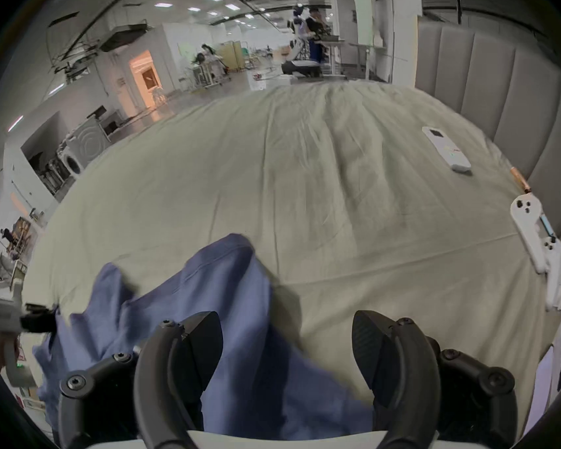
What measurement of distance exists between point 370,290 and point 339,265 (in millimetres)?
35

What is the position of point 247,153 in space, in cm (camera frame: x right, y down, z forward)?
(-5.5, -11.8, 29.4)

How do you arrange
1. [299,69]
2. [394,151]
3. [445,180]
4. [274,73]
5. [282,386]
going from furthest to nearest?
[274,73]
[299,69]
[394,151]
[445,180]
[282,386]

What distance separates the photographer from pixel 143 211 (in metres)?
0.254

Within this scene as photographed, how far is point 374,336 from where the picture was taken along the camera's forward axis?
0.241 ft

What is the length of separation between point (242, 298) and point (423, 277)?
0.162 meters

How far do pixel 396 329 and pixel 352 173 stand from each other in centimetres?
20.1

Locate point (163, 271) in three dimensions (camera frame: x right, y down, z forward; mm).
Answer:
(-133, 52, 180)

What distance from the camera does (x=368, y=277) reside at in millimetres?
144

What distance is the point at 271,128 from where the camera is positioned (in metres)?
0.342

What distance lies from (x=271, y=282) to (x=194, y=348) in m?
0.093

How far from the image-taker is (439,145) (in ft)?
0.770

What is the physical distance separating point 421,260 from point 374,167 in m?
0.143

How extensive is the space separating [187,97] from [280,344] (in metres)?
5.780

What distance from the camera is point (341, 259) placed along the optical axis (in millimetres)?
159

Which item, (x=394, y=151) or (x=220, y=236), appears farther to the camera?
(x=394, y=151)

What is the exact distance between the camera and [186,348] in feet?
0.210

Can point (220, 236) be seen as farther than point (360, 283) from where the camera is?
Yes

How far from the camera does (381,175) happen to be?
0.216 meters

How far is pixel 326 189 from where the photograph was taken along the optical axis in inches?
8.45

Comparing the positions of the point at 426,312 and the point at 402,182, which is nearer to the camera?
the point at 426,312

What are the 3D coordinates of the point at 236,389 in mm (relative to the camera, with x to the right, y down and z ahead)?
(-35, 125, 102)

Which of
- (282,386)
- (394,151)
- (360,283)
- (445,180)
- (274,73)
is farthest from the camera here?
(274,73)
